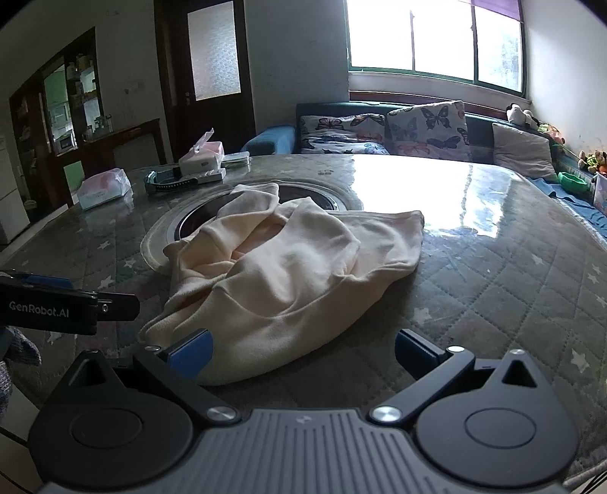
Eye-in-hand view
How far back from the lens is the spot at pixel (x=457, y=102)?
Around 1.59 m
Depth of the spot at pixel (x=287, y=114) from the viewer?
Around 2.01 m
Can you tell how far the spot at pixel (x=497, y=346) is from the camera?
Around 0.18 m
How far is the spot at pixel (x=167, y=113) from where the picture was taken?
Around 2.09 m
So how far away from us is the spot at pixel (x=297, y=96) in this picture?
Around 1.93 m
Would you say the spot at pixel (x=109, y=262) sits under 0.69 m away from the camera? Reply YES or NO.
YES
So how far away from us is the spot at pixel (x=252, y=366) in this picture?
Around 0.18 m
